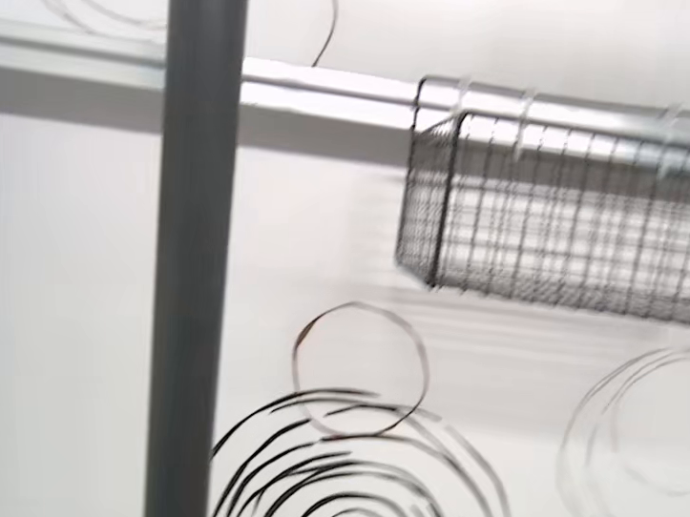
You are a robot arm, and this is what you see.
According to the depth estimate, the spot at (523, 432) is 0.573 meters from the camera.
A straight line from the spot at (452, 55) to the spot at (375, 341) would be 0.221 meters long.
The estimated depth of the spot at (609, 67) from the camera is 0.537 meters.
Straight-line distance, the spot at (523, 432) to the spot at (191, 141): 0.474 meters.
